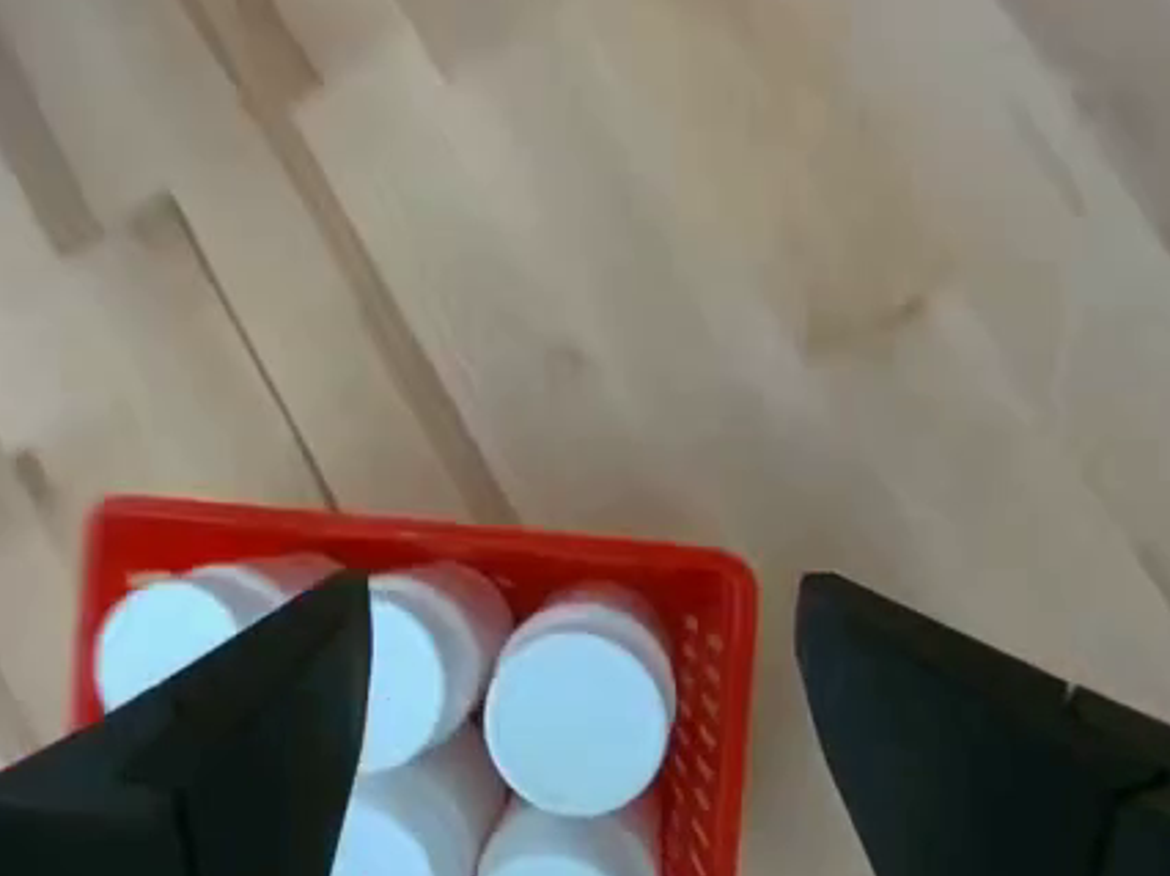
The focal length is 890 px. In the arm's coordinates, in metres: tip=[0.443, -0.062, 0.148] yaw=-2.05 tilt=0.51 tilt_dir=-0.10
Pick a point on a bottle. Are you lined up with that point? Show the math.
Bottle: at (583, 693)
Spot straight below the gripper: (639, 591)
Gap right in the image ≈ -0.009 m
Gap up in the image ≈ -0.019 m
Image right, in the arm's axes = (cos(yaw), sin(yaw)) = (cos(-2.05), sin(-2.05)) = (-0.461, -0.887)
Image up, in the arm's axes = (-sin(yaw), cos(yaw)) = (0.887, -0.461)
Move = gap right · image right + gap up · image up = -0.009 · (-0.461, -0.887) + (-0.019) · (0.887, -0.461) = (-0.013, 0.017) m
Target = tip + move = (0.443, -0.062) + (-0.013, 0.017) = (0.430, -0.045) m
Distance to move = √((-0.013)² + 0.017²) = 0.021 m
Lined up (within 0.02 m)? 0.021 ≥ 0.02, so no
